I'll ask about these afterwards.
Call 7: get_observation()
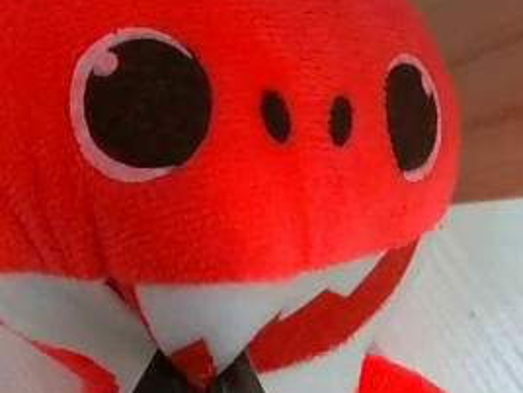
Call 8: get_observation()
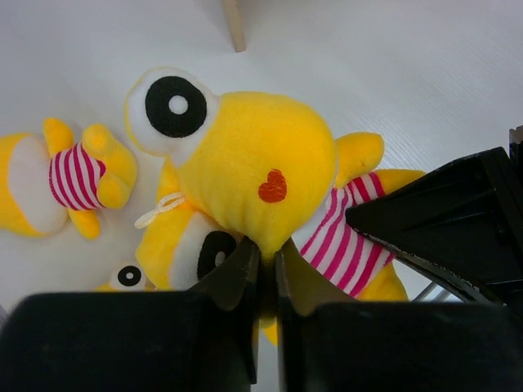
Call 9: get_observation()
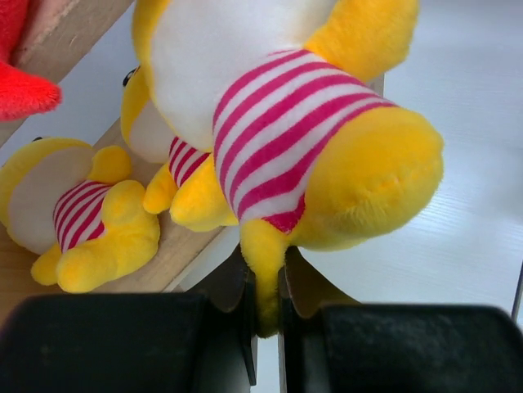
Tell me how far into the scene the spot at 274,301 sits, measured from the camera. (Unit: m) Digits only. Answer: 0.103
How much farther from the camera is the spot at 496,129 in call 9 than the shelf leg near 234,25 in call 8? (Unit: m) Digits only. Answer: 0.078
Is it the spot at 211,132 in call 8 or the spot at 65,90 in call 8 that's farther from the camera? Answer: spot at 65,90 in call 8
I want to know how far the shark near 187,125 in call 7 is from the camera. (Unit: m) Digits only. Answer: 0.116
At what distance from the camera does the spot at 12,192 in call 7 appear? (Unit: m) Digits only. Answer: 0.119
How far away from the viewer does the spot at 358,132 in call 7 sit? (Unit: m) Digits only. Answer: 0.133
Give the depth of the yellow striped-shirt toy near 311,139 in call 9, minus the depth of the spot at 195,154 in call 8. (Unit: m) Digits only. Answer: -0.026
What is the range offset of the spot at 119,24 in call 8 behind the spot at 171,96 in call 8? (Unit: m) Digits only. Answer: 0.310
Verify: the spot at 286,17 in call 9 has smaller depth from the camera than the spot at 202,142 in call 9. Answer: Yes.
